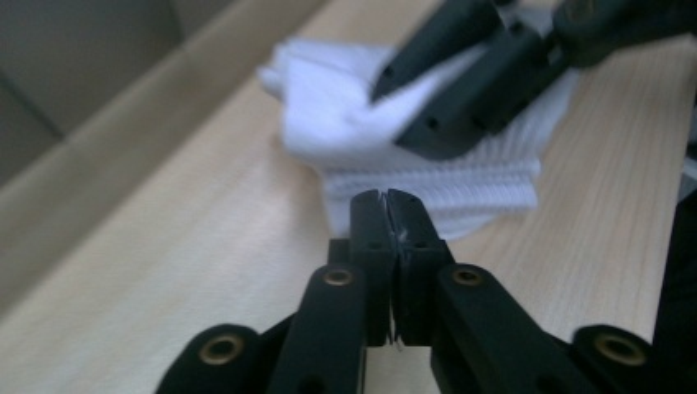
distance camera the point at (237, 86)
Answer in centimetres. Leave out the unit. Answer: 14.6
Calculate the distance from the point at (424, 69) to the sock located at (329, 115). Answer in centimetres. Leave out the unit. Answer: 2.6
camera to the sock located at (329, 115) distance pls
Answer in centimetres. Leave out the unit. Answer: 8.7
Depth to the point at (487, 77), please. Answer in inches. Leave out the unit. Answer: 3.0
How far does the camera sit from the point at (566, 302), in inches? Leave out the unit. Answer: 4.9
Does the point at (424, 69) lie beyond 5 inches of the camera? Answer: No
